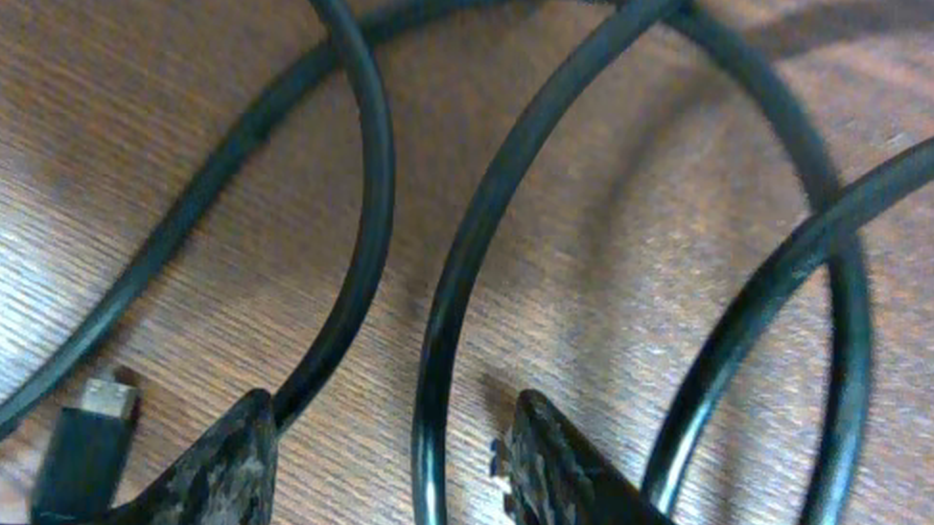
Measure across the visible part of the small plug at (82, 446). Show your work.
True span: about 1.6 cm
Edges: (51, 436), (125, 461)
Span in pixels = sqrt((125 - 51)^2 + (461 - 436)^2) = 78 px
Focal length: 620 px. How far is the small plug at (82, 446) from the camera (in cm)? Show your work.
Depth = focal length * true span / span in pixels = 620 * 1.6 / 78 = 12.7 cm
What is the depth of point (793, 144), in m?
0.116
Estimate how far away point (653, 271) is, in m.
0.124
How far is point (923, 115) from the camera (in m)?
0.118
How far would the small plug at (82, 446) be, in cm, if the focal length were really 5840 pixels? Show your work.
Depth = focal length * true span / span in pixels = 5840 * 1.6 / 78 = 119.8 cm
